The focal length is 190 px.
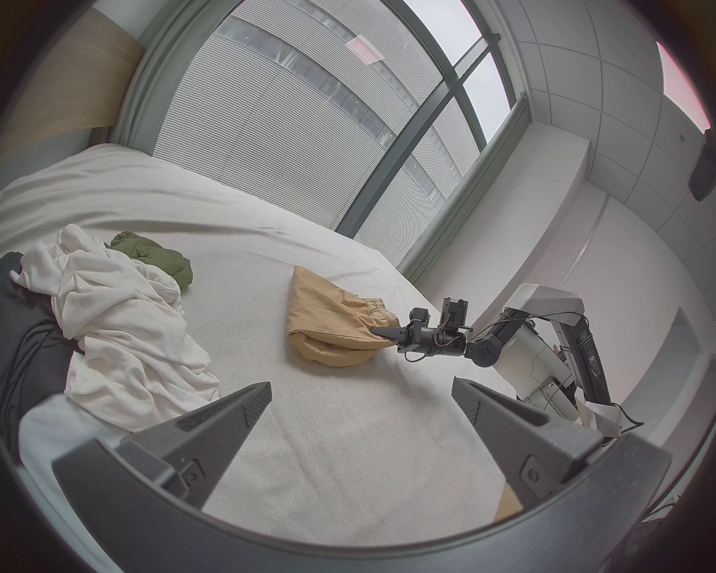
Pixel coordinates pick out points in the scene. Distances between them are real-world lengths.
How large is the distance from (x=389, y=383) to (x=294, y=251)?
482 mm

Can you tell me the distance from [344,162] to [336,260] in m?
0.831

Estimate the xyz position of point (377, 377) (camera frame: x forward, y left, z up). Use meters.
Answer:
(0.363, -0.041, -0.181)

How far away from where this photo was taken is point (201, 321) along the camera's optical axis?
9.10 inches

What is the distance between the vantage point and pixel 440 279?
2.033 metres

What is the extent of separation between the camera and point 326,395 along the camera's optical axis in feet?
0.879

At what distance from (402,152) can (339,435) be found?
1.561 meters

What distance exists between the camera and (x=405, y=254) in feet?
6.241

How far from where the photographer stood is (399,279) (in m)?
1.254

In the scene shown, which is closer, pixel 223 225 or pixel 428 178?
pixel 223 225

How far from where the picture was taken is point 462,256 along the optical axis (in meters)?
1.899

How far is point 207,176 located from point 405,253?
68.00 inches

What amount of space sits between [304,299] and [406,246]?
65.82 inches

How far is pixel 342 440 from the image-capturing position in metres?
0.219

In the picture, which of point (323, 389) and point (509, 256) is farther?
point (509, 256)

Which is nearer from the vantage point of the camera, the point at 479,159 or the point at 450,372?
the point at 450,372

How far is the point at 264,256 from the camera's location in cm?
47.6

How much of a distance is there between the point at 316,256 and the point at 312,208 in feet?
2.448

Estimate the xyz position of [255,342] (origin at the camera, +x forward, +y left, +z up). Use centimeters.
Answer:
(27.0, 15.4, -8.5)

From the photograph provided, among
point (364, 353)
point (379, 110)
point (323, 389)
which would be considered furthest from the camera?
point (379, 110)

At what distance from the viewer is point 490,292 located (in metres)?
1.692

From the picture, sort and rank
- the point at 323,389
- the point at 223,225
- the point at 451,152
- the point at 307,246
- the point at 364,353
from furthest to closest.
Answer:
the point at 451,152 > the point at 307,246 > the point at 223,225 > the point at 364,353 > the point at 323,389

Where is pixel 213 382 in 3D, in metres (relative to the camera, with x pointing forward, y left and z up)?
(0.171, 0.159, -0.106)
